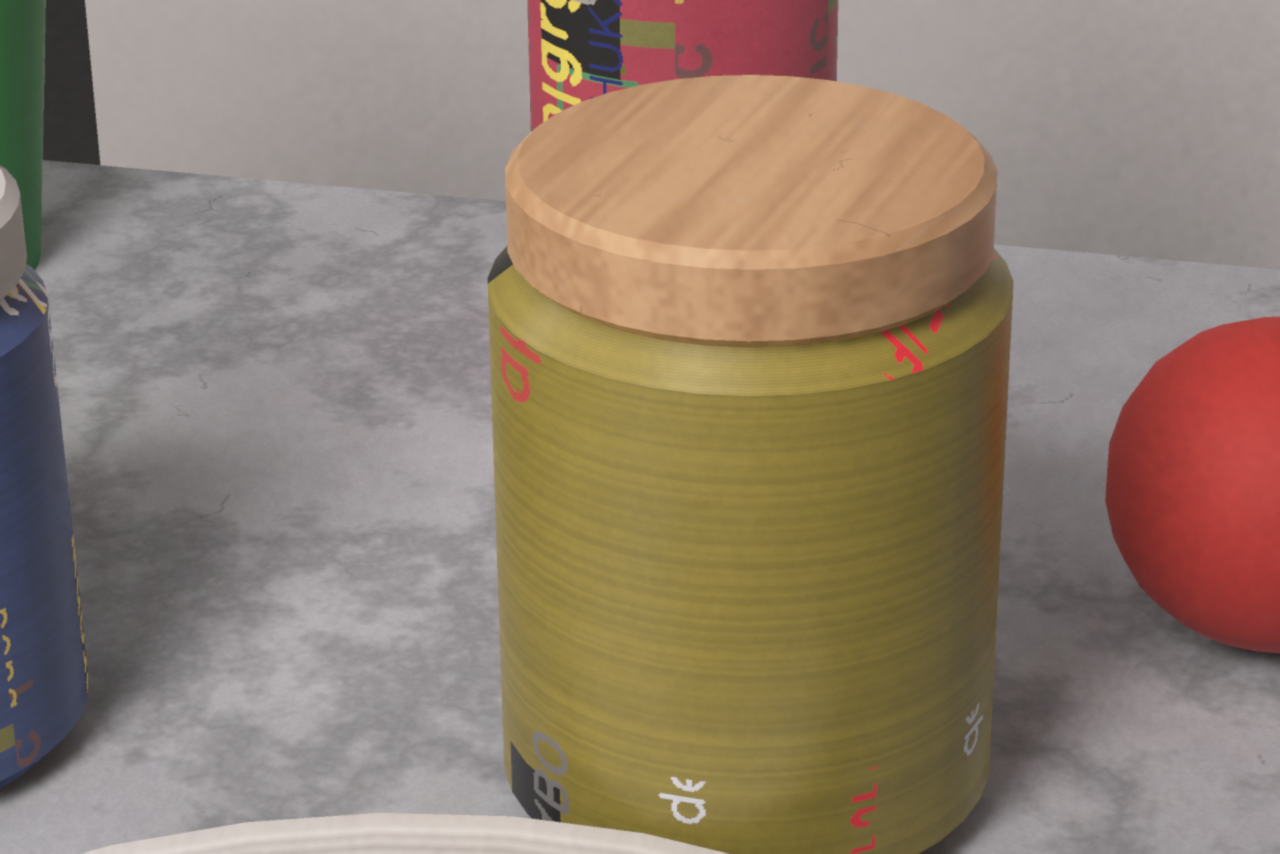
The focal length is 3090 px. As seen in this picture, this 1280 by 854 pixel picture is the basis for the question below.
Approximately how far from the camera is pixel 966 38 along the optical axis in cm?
102.5

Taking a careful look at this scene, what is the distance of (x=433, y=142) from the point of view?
109.0cm

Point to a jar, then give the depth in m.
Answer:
(750, 465), 0.439 m

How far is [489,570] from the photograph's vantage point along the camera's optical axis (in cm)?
57.4

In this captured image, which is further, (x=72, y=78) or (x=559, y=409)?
(x=72, y=78)

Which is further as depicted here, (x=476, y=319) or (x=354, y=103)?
(x=354, y=103)

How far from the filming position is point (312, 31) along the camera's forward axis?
108.2 cm

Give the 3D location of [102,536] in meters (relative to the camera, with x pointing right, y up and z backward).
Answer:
(-0.102, -0.021, -0.587)

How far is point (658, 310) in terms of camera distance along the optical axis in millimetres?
435

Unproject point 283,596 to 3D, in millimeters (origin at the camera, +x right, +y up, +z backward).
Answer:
(-65, -31, -566)

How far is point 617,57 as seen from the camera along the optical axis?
0.632 m

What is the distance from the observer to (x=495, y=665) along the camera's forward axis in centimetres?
54.4

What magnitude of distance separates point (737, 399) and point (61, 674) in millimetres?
139

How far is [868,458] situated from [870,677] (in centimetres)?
3.7

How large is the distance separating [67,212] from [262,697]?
22.7 cm

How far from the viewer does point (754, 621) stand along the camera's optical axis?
45.1 cm

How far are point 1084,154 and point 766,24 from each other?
42.2 centimetres

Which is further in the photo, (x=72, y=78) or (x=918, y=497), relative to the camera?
(x=72, y=78)
